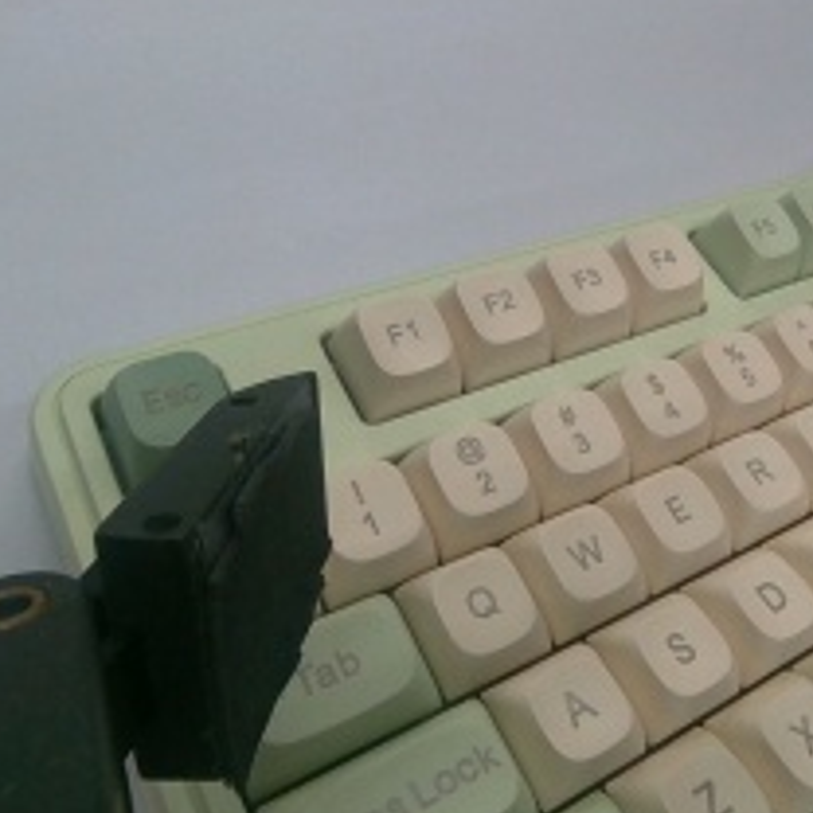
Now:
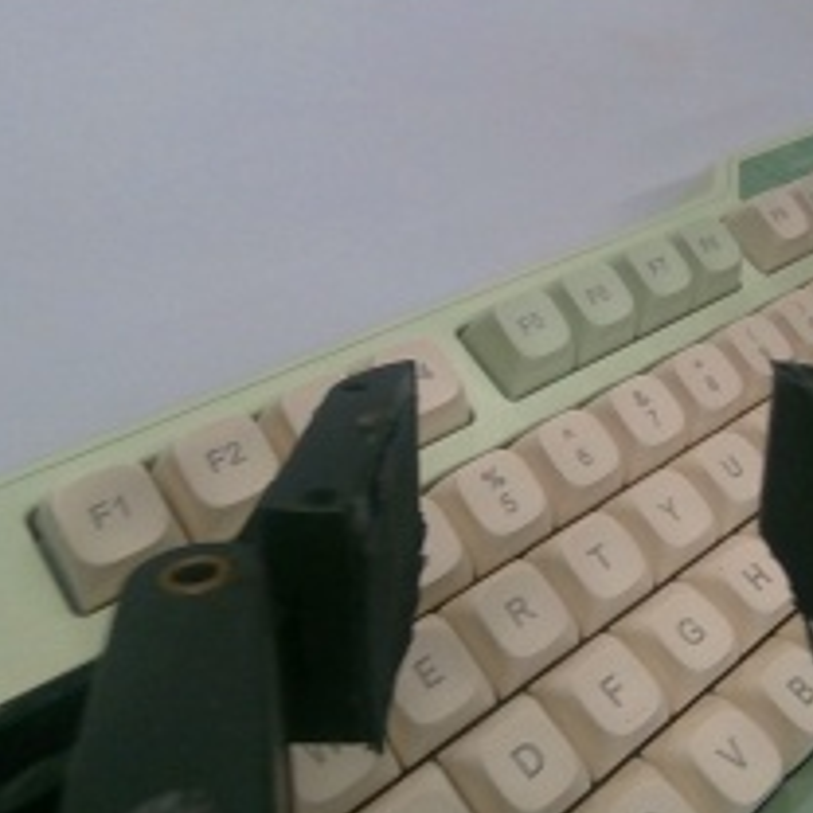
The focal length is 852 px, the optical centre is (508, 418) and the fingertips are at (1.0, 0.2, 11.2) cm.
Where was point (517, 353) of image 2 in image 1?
[752, 253]
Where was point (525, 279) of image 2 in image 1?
[762, 190]
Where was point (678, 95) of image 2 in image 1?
out of view
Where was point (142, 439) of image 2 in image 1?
[432, 283]
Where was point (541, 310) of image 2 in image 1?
[772, 217]
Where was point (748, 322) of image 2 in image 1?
out of view
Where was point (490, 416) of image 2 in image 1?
[719, 309]
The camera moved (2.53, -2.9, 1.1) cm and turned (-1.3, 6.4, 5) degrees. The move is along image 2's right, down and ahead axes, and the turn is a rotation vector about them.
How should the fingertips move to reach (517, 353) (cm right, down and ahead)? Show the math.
Same point in image 1: (752, 253)
Lens distortion: small
With the camera's turn undone = (752, 253) rotated by (1.3, -6.4, -5) degrees = (637, 221)
Shift in y = 221 - 353 = -132 px
Pixels from centre = 221 - 418 = -197 px
Depth = (focal length · move down - pixels from centre · move ahead) / shift = (852 · (-2.9) - (-197) · 1.1) / (-132) = (-2470.8 - (-216.7)) / (-132) = -2254.1 / (-132) = 17.1 cm
Right of the camera = (x - centre x) · depth / focal length = (517 - 508) · 17.1 / 852 = 0.2 cm
Down from the camera = (y - centre y) · depth / focal length = (353 - 418) · 17.1 / 852 = -1.3 cm
Offset = (right, down, depth) - fingertips = (0.2, -1.3, 17.1) - (1.0, 0.2, 11.2) = (-0.8, -1.5, 5.9) cm
Is that point where the fingertips would close? no
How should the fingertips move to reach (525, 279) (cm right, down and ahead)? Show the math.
Same point in image 1: (762, 190)
Lens distortion: small
With the camera's turn undone = (762, 190) rotated by (1.3, -6.4, -5) degrees = (642, 158)
Shift in y = 158 - 279 = -121 px
Pixels from centre = 158 - 418 = -260 px
Depth = (focal length · move down - pixels from centre · move ahead) / shift = (852 · (-2.9) - (-260) · 1.1) / (-121) = (-2470.8 - (-286)) / (-121) = -2184.8 / (-121) = 18.1 cm
Right of the camera = (x - centre x) · depth / focal length = (525 - 508) · 18.1 / 852 = 0.4 cm
Down from the camera = (y - centre y) · depth / focal length = (279 - 418) · 18.1 / 852 = -3.0 cm
Offset = (right, down, depth) - fingertips = (0.4, -3.0, 18.1) - (1.0, 0.2, 11.2) = (-0.6, -3.2, 6.9) cm
Is that point where the fingertips would close? no
